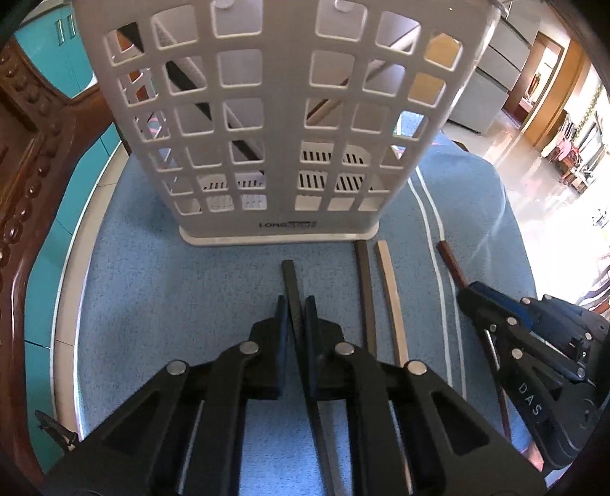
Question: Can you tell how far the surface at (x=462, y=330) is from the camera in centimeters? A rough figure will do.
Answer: 12

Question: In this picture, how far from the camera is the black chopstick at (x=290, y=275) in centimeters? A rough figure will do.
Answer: 13

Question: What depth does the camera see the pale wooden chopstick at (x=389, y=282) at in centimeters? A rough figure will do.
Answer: 13

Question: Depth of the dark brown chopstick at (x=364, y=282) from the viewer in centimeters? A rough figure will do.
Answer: 13

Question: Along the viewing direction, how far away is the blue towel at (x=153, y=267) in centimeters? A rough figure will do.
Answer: 13

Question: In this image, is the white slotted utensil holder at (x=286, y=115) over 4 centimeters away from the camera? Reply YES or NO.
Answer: YES

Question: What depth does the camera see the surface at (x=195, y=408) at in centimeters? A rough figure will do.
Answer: 6

